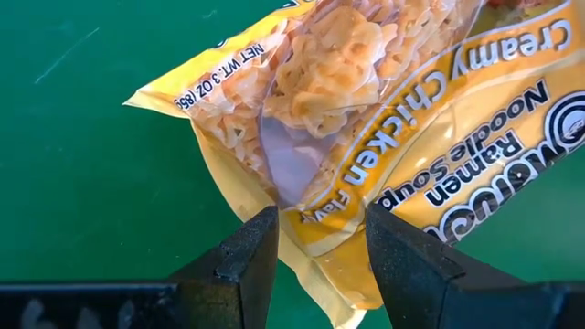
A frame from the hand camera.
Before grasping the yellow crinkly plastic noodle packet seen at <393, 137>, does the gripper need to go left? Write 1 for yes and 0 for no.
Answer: 0
